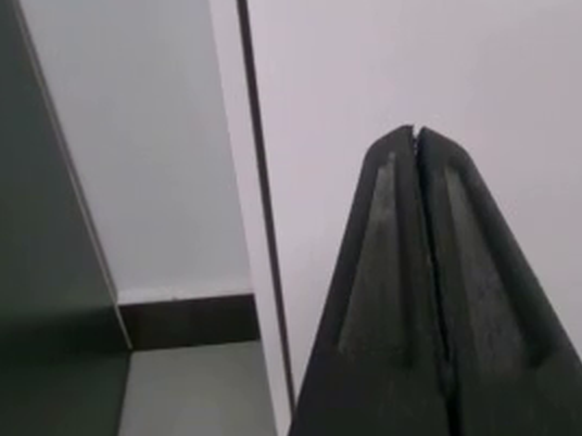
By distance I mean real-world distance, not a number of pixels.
how far away is the spot at pixel column 70, row 317 from the spot at pixel column 233, row 374 -> about 19.6 cm
What's the depth to the spot at pixel column 481, row 20? -> about 24.6 cm
Depth check: which is nearer the camera, the spot at pixel column 285, row 183 or the spot at pixel column 70, row 317? -> the spot at pixel column 285, row 183
Estimate depth: the spot at pixel column 283, row 103. -> about 26.5 cm
Q: distance between the spot at pixel column 481, row 20 and the spot at pixel column 250, row 113? -> about 9.0 cm
Determine whether the spot at pixel column 233, row 374 is positioned farther from the camera than the spot at pixel column 350, row 44. -> yes
What is the direct line distance between the spot at pixel column 283, row 103 and the spot at pixel column 285, row 183? -> about 3.9 cm
